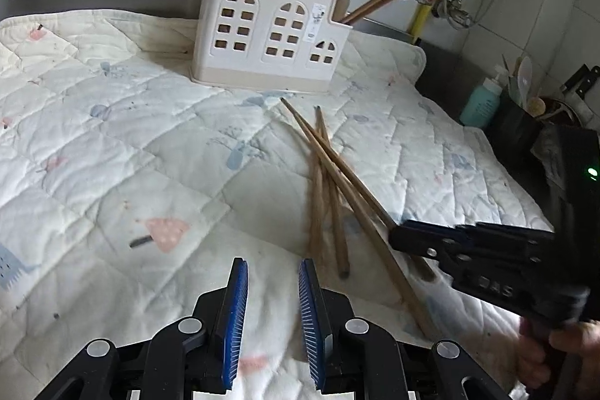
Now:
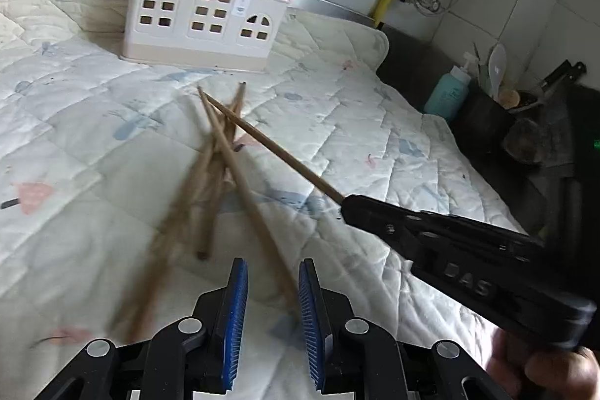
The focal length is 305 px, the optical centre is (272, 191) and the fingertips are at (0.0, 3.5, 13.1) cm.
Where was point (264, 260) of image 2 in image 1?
[387, 276]
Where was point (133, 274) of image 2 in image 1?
[294, 299]
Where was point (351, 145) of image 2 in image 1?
[419, 163]
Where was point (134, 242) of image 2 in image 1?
[286, 269]
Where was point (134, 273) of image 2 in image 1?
[294, 298]
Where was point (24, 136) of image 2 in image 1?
[127, 167]
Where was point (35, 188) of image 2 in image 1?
[167, 223]
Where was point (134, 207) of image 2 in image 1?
[271, 236]
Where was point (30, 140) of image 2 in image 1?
[135, 171]
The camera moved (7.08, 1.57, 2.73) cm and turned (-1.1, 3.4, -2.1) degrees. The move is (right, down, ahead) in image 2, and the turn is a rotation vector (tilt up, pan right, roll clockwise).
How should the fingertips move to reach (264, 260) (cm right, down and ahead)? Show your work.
Match in image 1: (387, 276)
Lens distortion: too large to triangulate
Depth by eye ≈ 17.3 cm
Right of the camera = (x − centre x) × depth / focal length = (264 − 272) × 17.3 / 305 = -0.5 cm
Down from the camera = (y − centre y) × depth / focal length = (260 − 191) × 17.3 / 305 = 3.9 cm
Offset = (right, down, depth) − fingertips = (-0.5, 3.9, 17.3) − (0.0, 3.5, 13.1) = (-0.5, 0.4, 4.2) cm
Between the fingers? no
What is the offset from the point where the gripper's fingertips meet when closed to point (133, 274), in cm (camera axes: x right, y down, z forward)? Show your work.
Match in image 1: (294, 299)
Lens distortion: too large to triangulate
Depth by eye ≈ 13.9 cm
Right of the camera ≈ -7.1 cm
Down from the camera ≈ 4.2 cm
Offset = (right, down, depth) − fingertips = (-7.1, 4.2, 13.9) − (0.0, 3.5, 13.1) = (-7.1, 0.7, 0.8) cm
Between the fingers? no
